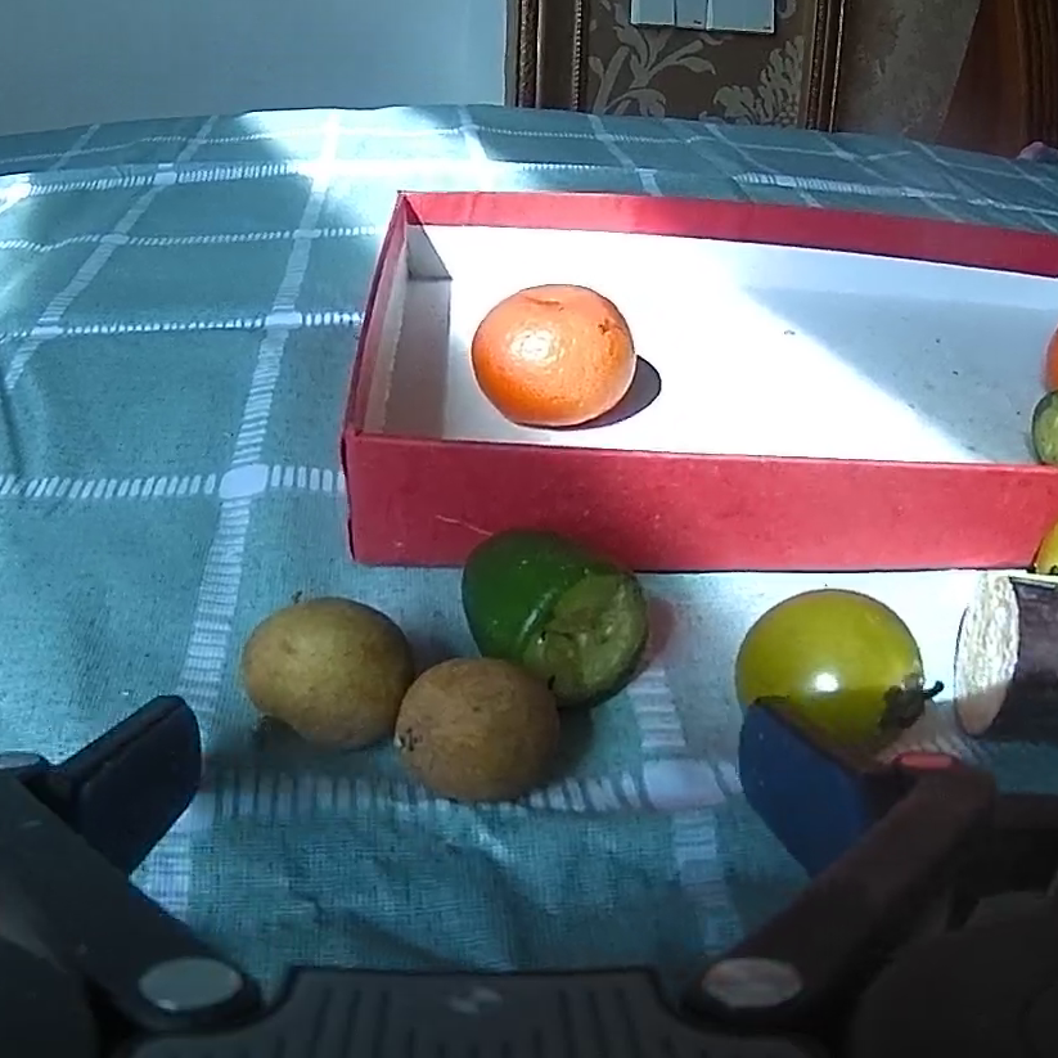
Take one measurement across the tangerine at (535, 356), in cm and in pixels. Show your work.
Real size ~ 4.4 cm
Endpoints: (471, 356), (635, 356)
Size in the image = 635 - 471 = 164 px
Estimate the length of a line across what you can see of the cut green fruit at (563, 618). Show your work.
Real size ~ 3.9 cm
Endpoints: (470, 557), (637, 667)
Size in the image = sqrt((637 - 470)**2 + (667 - 557)**2) = 200 px
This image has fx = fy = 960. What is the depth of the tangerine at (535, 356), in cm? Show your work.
Depth = focal length * real size / size in the image = 960 * 4.4 / 164 = 25.8 cm
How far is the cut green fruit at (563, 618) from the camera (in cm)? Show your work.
Depth = focal length * real size / size in the image = 960 * 3.9 / 200 = 18.7 cm
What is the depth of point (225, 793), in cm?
15.7
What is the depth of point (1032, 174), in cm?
65.0
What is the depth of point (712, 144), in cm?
59.7
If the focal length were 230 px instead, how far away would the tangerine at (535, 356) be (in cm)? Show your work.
Depth = focal length * real size / size in the image = 230 * 4.4 / 164 = 6.2 cm
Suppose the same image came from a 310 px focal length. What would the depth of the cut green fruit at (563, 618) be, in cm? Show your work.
Depth = focal length * real size / size in the image = 310 * 3.9 / 200 = 6.0 cm
